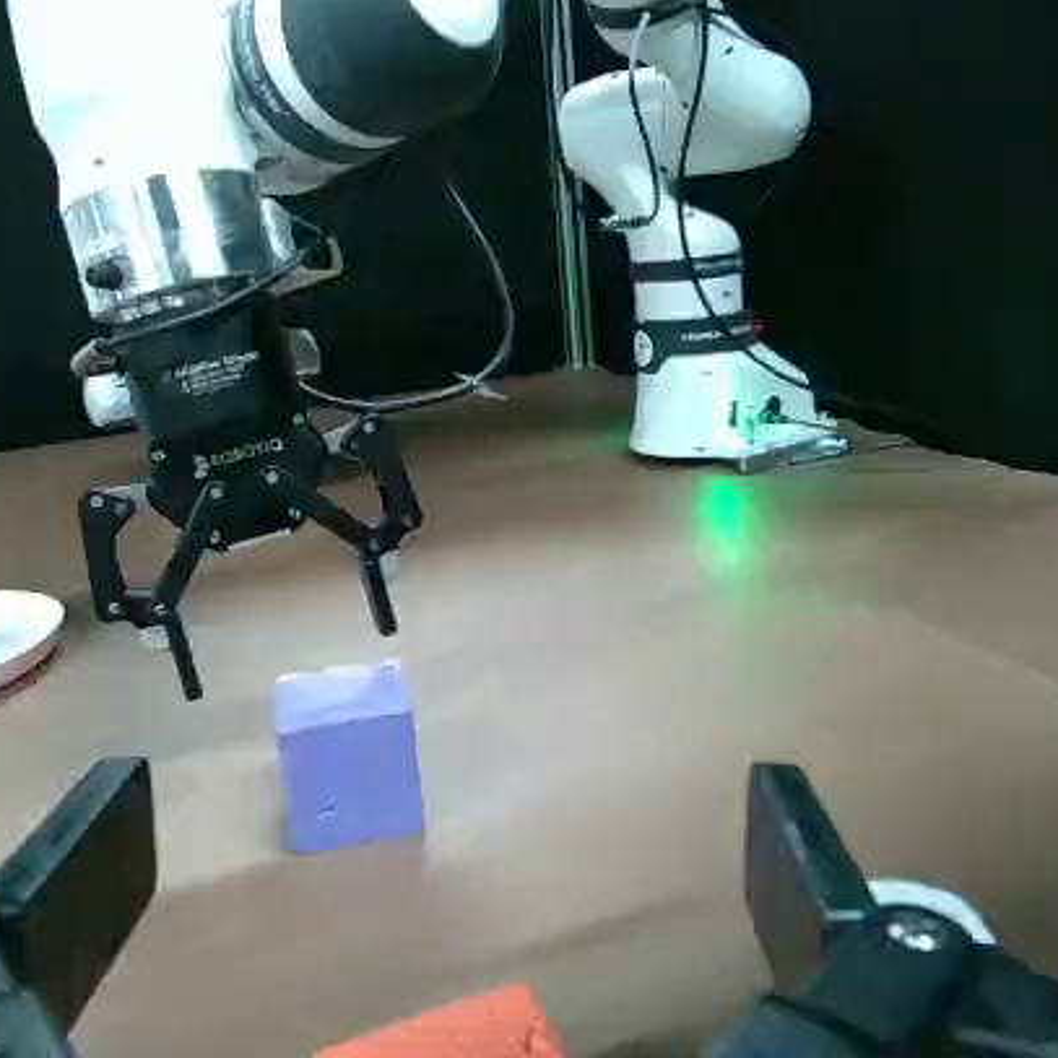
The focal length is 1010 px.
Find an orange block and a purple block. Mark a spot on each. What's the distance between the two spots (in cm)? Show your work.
Orange block: pixel (461, 1020), depth ≈ 26.6 cm
Purple block: pixel (339, 718), depth ≈ 43.6 cm
Offset across the image ≈ 7.0 cm
Depth offset = 43.6 - 26.6 = 17.0 cm
Total distance = sqrt(offset across the image^2 + depth offset^2) = sqrt(7.0^2 + 17.0^2) = 18.4 cm
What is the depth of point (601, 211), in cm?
162.7
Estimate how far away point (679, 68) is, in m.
0.970
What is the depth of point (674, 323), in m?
1.005
